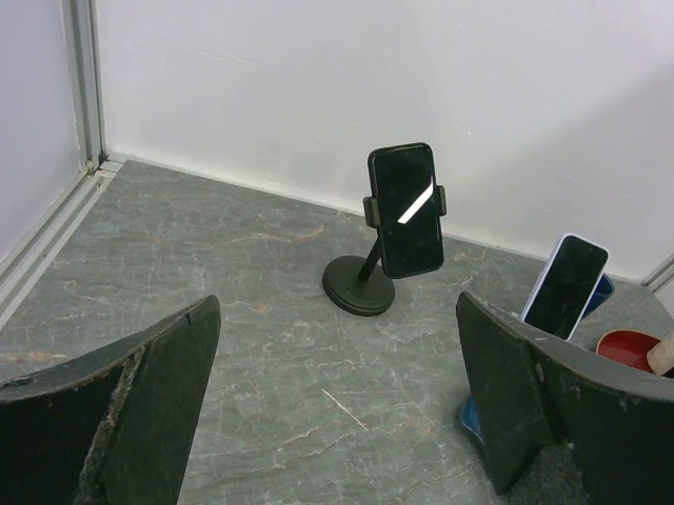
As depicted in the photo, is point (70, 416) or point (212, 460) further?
point (212, 460)

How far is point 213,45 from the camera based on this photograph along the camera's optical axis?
1.996 ft

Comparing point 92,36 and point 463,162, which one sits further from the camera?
point 463,162

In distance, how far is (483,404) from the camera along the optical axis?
122 mm

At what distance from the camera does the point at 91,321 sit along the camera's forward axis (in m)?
0.460

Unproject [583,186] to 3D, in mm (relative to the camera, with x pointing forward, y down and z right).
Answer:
(788, -130, 464)

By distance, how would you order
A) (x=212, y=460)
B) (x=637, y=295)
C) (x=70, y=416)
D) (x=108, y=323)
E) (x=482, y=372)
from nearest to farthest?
(x=70, y=416), (x=482, y=372), (x=212, y=460), (x=108, y=323), (x=637, y=295)

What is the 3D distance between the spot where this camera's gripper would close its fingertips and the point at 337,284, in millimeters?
451

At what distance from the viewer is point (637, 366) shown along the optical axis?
0.696 m

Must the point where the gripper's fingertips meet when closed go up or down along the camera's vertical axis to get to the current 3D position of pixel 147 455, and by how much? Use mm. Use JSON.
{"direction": "down", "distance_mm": 28}

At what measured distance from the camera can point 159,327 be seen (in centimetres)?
11.2

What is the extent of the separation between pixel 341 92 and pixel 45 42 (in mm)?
404

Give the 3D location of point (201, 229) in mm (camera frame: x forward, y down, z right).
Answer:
(619, -36, -212)

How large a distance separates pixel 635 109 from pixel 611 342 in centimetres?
39.9

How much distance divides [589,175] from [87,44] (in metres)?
0.863

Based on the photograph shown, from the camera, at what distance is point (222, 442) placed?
0.410 meters

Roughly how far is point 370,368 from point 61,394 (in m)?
0.485

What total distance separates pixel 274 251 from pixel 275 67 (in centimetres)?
28.3

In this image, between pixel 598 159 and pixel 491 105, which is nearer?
pixel 491 105

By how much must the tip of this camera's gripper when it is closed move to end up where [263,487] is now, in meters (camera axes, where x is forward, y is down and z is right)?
(0.242, 0.205, -0.074)

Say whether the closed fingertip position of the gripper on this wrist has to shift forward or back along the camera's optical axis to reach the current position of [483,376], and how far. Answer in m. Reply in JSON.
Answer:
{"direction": "back", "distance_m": 0.028}

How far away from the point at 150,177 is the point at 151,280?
0.748 feet

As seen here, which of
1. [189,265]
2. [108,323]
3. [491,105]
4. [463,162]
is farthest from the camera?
[463,162]

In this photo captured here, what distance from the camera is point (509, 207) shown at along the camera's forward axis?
0.815 meters

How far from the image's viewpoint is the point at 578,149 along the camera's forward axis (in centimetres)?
73.5

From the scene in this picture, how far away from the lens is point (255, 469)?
1.315 feet

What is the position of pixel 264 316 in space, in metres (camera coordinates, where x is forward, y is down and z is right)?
(0.538, 0.081, -0.102)
